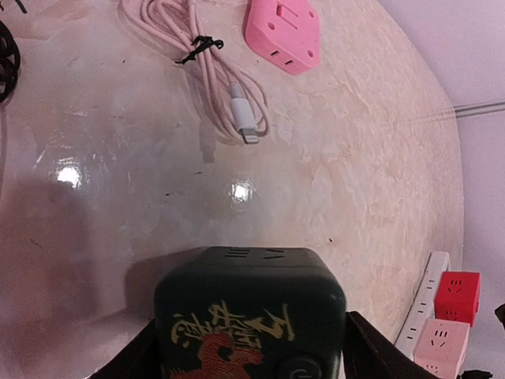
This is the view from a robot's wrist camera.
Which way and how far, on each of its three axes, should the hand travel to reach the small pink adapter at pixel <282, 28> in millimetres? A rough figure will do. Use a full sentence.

In the tool frame, the small pink adapter at pixel <282, 28> is offset from the fingertips by 18 mm right, 110 mm up and 122 mm forward.

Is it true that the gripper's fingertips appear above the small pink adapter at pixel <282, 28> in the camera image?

No.

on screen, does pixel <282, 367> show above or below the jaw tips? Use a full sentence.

Pixel <282, 367> appears below the jaw tips in the image.

